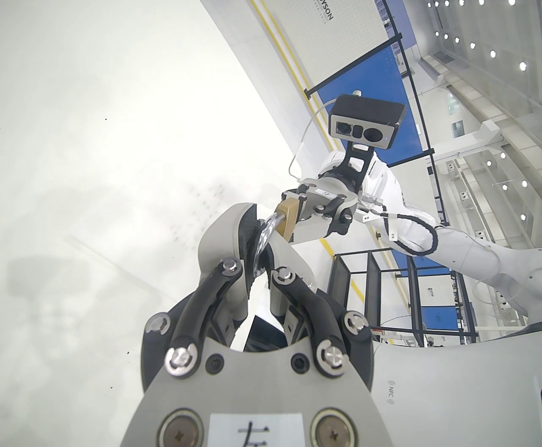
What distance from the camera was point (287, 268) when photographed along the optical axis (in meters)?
0.10

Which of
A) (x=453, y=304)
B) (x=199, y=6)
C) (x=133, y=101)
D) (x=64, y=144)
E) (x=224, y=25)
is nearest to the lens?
(x=64, y=144)

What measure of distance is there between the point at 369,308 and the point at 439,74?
218.56 inches

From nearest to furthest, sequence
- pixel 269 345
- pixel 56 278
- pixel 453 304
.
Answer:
pixel 56 278
pixel 269 345
pixel 453 304

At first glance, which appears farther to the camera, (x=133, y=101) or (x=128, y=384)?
(x=133, y=101)

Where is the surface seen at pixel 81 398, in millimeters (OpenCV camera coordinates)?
(-189, 180, 187)

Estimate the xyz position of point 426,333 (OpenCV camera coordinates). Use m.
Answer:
(1.215, 0.822, 1.435)

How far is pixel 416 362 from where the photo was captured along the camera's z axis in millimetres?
374

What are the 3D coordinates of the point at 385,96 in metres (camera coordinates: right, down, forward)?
(1.524, -1.597, 2.442)

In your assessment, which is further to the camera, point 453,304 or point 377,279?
point 453,304

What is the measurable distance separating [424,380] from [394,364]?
0.06 m

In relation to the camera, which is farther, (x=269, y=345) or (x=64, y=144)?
(x=269, y=345)

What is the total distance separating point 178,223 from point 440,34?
669.3cm

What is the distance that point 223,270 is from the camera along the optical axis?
9.2cm

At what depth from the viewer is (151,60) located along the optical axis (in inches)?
12.53

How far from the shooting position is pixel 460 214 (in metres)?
4.24

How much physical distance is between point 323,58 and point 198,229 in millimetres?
3035

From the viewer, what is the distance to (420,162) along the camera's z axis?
285.1 centimetres

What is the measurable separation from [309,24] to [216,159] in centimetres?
290.6

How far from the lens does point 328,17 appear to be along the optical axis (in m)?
2.10

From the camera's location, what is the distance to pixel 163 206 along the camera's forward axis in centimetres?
29.4

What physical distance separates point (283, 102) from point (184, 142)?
7.545ft

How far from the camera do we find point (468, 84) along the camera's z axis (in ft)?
13.23
